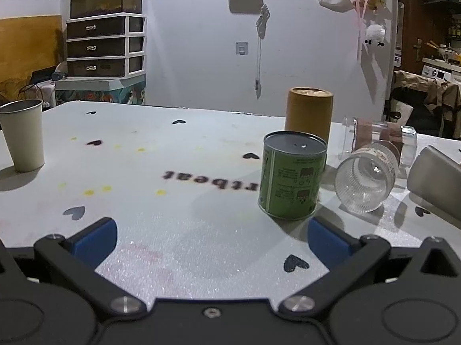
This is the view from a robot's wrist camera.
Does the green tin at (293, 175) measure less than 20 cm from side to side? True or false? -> True
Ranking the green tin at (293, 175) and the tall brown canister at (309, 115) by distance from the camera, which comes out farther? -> The tall brown canister
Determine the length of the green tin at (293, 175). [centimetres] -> 10.2 cm
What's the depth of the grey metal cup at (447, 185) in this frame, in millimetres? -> 292 mm
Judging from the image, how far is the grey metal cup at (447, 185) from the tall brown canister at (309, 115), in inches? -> 8.5 in
